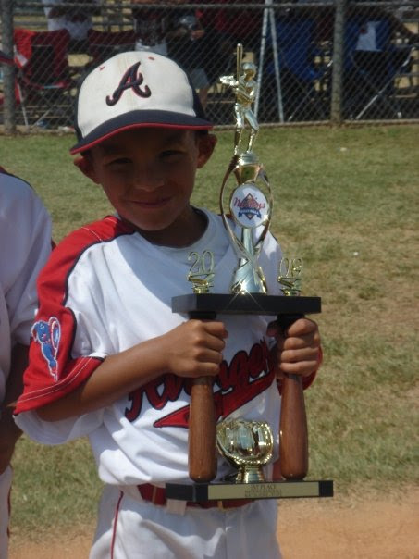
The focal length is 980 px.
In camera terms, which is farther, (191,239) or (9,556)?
(9,556)

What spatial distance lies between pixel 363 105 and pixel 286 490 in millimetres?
9717

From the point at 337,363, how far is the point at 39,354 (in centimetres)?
361

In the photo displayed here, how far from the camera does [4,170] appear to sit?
2289 mm

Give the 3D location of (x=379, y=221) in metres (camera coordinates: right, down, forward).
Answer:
(1.33, -0.45, 7.68)

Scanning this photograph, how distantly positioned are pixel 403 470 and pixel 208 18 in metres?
7.61

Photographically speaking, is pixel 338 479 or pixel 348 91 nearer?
pixel 338 479

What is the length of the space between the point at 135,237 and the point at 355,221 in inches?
229

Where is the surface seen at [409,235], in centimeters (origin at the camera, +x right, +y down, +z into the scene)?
(149, -33, 734)

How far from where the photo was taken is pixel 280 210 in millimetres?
7938

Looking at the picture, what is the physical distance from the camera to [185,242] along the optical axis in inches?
82.1

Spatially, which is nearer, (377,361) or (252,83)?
(252,83)

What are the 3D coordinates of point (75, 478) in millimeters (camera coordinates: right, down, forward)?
(-575, 854, 4207)

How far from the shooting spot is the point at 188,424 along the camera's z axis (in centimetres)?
192

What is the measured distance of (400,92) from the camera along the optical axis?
11773 millimetres

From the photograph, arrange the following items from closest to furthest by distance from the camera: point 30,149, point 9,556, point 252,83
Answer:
point 252,83, point 9,556, point 30,149

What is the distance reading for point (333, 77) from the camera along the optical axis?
10.6 m

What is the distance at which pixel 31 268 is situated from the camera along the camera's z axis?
7.43ft

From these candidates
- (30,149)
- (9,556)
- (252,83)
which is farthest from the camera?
(30,149)

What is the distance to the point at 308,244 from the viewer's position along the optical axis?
713 centimetres

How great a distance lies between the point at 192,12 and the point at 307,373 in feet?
30.4

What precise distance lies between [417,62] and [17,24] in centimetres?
558

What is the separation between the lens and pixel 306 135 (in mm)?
10531
